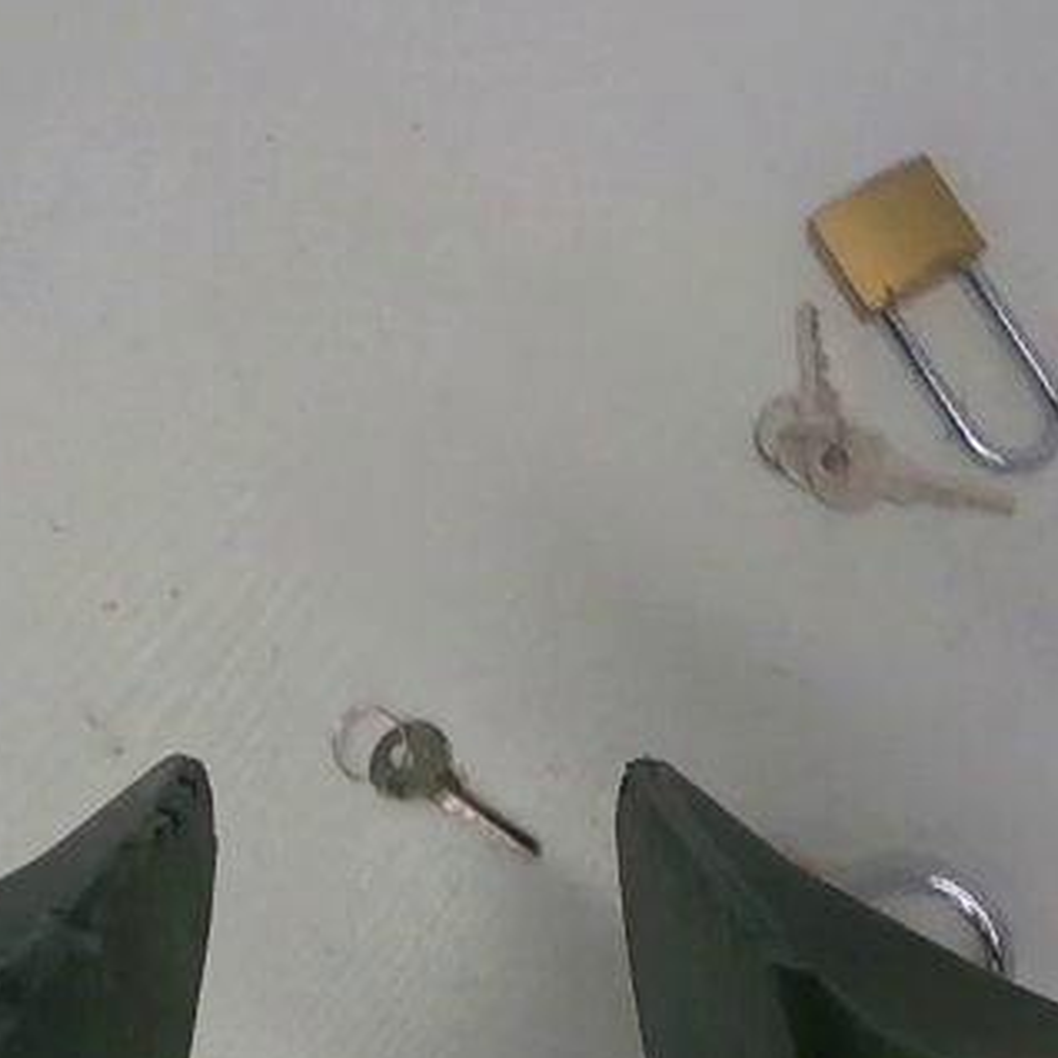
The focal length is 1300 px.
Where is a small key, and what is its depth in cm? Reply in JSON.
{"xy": [414, 760], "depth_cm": 29.3}
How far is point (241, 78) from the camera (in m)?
0.340
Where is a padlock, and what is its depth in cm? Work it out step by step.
Position in the image: (903, 234)
Edge pixels: (861, 186), (1044, 460)
Size in pixels = sqrt((1044 - 861)^2 + (460 - 186)^2) = 329 px
Actual size ≈ 7.3 cm
Distance = focal length * actual size / size in pixels = 1300 * 7.3 / 329 = 28.8 cm
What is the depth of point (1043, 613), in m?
0.275
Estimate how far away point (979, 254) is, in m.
0.286
